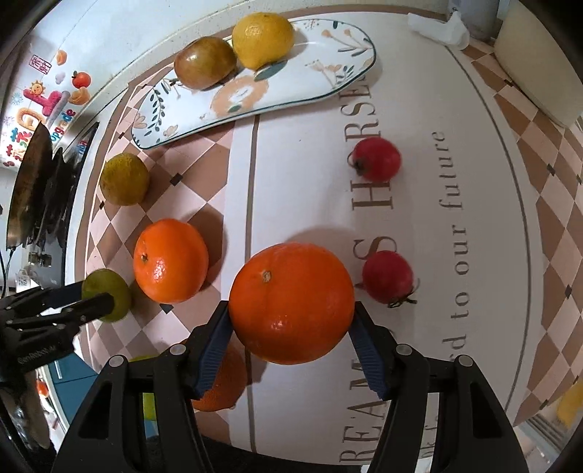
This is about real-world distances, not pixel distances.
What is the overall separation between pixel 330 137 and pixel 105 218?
0.958ft

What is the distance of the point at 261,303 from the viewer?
0.090m

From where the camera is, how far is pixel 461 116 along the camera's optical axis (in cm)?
12.7

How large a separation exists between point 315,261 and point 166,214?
163 millimetres

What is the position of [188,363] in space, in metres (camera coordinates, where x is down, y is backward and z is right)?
(0.040, -0.065, -0.035)

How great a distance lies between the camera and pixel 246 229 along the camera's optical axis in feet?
0.537

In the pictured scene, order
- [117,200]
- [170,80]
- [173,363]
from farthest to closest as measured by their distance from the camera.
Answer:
1. [170,80]
2. [117,200]
3. [173,363]

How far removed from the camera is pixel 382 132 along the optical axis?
0.476 ft

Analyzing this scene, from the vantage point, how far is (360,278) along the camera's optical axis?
13.8cm

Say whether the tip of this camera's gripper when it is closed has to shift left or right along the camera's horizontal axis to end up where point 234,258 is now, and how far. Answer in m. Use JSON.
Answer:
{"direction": "left", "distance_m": 0.042}

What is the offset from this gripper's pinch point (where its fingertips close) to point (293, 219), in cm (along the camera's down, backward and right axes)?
(-5.6, -2.5, 0.2)

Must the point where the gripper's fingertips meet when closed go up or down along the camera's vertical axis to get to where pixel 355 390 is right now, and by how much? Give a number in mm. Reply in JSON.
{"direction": "down", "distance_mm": 62}

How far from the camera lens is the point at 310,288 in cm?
8.9

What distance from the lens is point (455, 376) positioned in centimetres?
5.2

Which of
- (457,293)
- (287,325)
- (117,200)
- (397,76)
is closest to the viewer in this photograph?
(287,325)

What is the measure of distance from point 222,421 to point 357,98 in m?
0.305

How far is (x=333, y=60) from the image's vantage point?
156mm

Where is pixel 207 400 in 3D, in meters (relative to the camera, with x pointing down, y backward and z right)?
(0.090, -0.103, -0.048)

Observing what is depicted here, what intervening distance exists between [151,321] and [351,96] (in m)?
0.276

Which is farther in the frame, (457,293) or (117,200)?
(117,200)

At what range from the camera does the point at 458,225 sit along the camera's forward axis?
122mm

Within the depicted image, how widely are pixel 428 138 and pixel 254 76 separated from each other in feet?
0.574

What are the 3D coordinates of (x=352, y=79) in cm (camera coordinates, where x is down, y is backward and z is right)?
(-12.2, -12.5, 4.6)

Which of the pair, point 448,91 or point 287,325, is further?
point 448,91

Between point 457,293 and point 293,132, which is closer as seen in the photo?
point 457,293

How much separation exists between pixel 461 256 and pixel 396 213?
5.6 centimetres

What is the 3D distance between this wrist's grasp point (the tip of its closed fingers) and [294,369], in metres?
0.049
